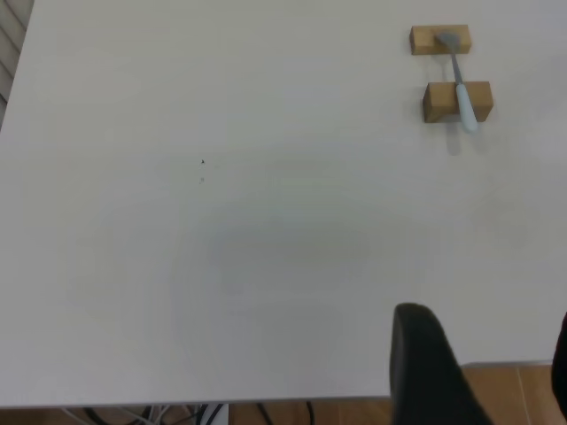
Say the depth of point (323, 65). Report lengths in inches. Roughly 23.6 in.
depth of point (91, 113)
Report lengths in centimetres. About 58.2 cm.
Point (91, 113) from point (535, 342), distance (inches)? They're about 19.1 in apart.
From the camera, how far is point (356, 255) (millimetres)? Depth: 502 mm.
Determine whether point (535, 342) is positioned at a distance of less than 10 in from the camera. Nope
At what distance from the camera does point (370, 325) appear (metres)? Close to 0.474 m.
